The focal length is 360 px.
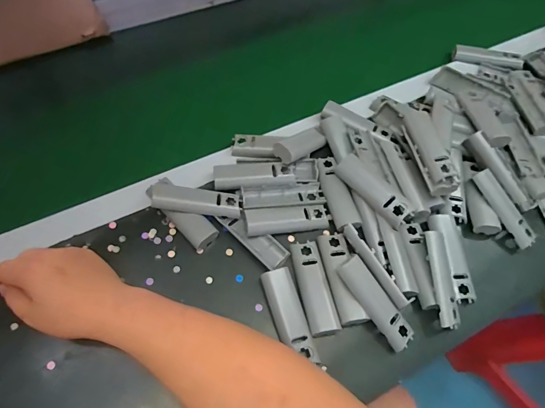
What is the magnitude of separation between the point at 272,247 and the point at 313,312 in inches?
3.41

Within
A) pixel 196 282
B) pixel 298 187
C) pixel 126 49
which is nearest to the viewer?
pixel 196 282

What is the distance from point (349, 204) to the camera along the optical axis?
461 millimetres

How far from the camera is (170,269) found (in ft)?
1.32

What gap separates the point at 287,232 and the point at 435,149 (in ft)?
0.70

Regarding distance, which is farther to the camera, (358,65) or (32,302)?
(358,65)

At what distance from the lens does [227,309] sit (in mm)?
392

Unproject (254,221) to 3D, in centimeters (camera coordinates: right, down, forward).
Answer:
(-2.2, 2.1, 41.9)

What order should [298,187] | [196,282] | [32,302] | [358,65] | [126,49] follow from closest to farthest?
[32,302] → [196,282] → [298,187] → [126,49] → [358,65]

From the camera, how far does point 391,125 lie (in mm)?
535

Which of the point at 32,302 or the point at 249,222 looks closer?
the point at 32,302

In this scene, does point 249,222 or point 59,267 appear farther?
point 249,222

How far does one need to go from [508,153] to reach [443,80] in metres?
0.15

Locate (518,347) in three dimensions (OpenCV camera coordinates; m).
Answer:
(0.638, 0.376, 0.988)

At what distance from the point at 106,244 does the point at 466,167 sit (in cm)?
48.2

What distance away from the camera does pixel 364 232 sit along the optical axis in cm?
44.6

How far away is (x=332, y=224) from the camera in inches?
17.65

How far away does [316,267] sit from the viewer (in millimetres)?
412

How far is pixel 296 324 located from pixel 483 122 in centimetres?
40.3

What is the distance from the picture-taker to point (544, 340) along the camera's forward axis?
951mm

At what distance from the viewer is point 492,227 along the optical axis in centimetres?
46.5

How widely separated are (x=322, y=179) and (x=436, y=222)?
0.488 feet

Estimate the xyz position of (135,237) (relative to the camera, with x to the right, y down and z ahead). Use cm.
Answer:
(-16.2, 4.0, 41.3)
